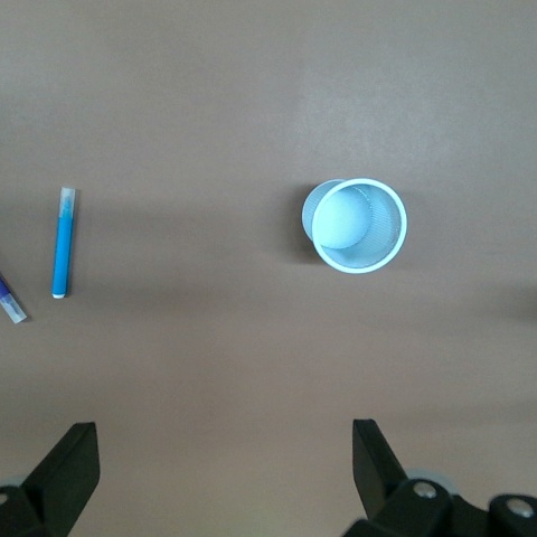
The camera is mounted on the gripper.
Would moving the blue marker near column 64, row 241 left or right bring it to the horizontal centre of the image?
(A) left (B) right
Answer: (B) right
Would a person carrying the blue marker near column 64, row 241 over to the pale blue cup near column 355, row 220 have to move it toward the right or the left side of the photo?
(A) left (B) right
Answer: (B) right
